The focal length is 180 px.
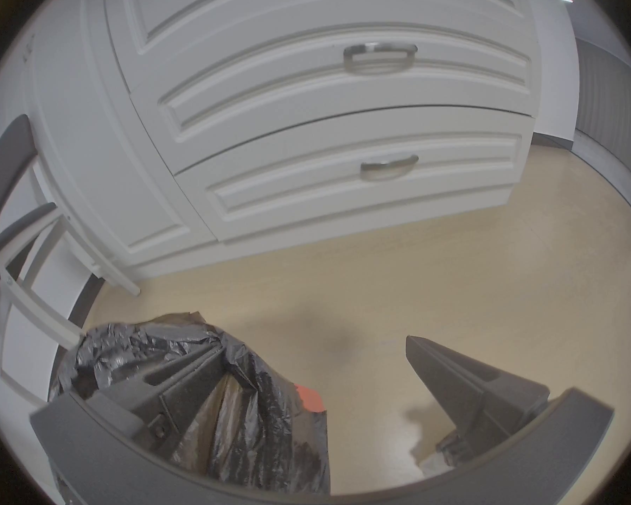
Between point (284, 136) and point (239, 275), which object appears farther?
point (239, 275)

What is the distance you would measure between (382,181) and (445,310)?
0.260 meters

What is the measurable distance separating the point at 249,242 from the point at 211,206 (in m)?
0.129

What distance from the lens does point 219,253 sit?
0.457 m

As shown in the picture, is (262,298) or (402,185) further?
(262,298)

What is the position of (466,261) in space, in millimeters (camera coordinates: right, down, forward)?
(307, 19, 304)

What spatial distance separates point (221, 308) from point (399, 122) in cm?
50.9

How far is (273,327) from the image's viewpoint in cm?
32.5

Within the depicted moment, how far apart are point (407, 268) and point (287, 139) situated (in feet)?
1.045

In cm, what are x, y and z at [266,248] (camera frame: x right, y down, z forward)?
(-12.4, -0.9, 45.7)

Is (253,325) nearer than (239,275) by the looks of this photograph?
Yes

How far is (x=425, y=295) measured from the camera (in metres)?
0.289

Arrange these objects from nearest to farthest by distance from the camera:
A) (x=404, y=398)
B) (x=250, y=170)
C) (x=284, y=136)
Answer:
(x=404, y=398) → (x=284, y=136) → (x=250, y=170)

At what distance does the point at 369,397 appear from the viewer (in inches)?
8.38

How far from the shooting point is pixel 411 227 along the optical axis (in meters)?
0.401

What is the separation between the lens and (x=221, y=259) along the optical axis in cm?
47.8

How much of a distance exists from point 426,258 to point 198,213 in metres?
0.493

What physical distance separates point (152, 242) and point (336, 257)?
50.3 centimetres

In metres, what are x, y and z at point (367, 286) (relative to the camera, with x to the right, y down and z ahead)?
(0.097, 0.065, 0.334)

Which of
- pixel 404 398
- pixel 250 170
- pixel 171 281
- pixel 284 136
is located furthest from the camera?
pixel 171 281

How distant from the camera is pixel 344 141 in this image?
0.881ft

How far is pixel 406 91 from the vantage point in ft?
0.667

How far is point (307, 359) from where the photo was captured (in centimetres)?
27.5
